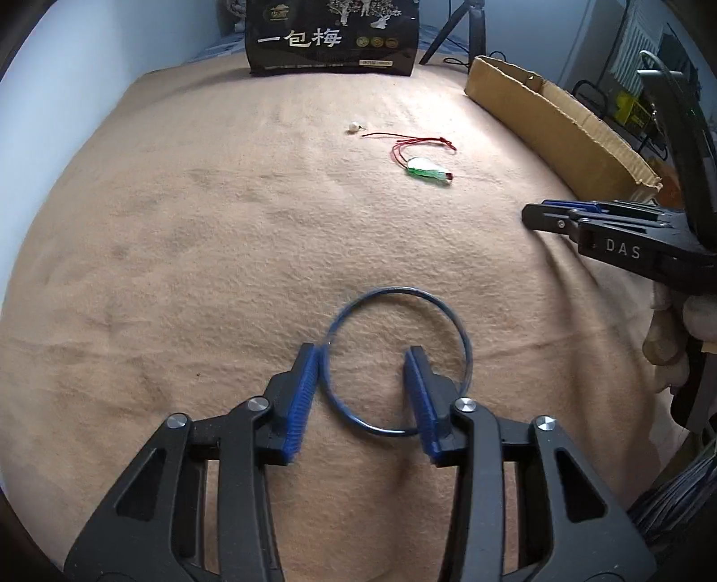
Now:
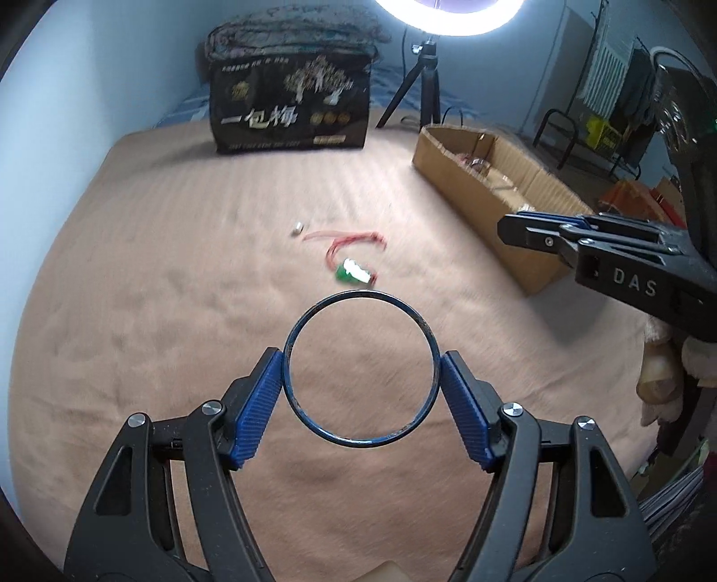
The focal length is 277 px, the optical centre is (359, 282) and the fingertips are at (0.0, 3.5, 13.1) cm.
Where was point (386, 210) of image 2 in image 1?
[448, 123]
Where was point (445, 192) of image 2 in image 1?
[502, 118]
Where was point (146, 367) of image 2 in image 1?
[152, 277]
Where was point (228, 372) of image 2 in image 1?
[267, 272]
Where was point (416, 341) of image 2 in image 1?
[507, 247]
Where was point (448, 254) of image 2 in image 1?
[518, 169]
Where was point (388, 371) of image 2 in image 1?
[481, 277]
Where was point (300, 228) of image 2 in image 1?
[357, 126]
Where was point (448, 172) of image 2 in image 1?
[508, 95]
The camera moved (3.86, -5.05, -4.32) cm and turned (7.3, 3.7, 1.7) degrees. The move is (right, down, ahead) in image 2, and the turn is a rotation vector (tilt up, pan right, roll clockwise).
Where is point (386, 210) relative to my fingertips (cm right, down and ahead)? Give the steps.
In image 1: (448, 123)
Lens distortion: too large to triangulate
Estimated depth ~ 30.1 cm
Right of the camera ~ 3.1 cm
Down from the camera ~ -8.1 cm
Offset = (right, down, depth) - fingertips = (3.1, -8.1, 30.1) - (0.0, 3.5, 13.1) = (3.1, -11.6, 17.0) cm
Is that point where the fingertips would close? no
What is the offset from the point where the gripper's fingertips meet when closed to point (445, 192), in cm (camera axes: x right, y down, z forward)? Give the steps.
In image 1: (502, 118)
Lens distortion: too large to triangulate
Estimated depth ~ 32.5 cm
Right of the camera ~ 10.9 cm
Down from the camera ~ -11.5 cm
Offset = (right, down, depth) - fingertips = (10.9, -11.5, 32.5) - (0.0, 3.5, 13.1) = (10.9, -15.0, 19.4) cm
Is that point where the fingertips would close? no
